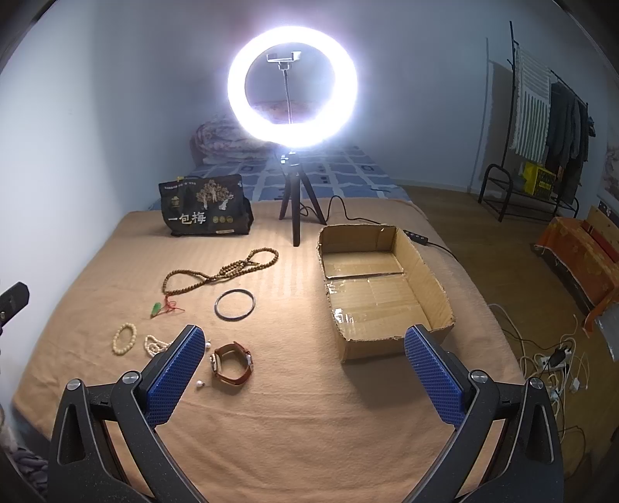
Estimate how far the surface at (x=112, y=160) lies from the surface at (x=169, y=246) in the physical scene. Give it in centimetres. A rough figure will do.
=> 42 cm
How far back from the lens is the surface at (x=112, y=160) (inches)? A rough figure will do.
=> 22 in
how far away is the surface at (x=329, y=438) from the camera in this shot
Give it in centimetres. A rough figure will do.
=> 22 cm
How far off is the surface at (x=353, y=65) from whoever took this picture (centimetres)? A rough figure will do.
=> 32 cm
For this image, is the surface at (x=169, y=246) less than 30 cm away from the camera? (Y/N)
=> N
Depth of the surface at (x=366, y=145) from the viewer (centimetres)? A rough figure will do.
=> 161 cm
